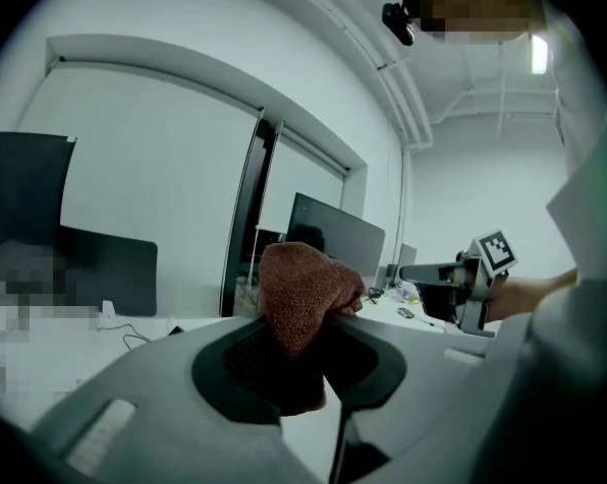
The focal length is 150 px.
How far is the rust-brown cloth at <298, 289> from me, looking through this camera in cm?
About 9.5 cm from the camera.
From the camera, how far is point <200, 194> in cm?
55.7 cm from the camera.
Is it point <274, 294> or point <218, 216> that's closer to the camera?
Point <274, 294>, I think.
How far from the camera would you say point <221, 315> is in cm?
I'd estimate 69.0 cm.
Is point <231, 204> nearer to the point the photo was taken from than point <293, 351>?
no
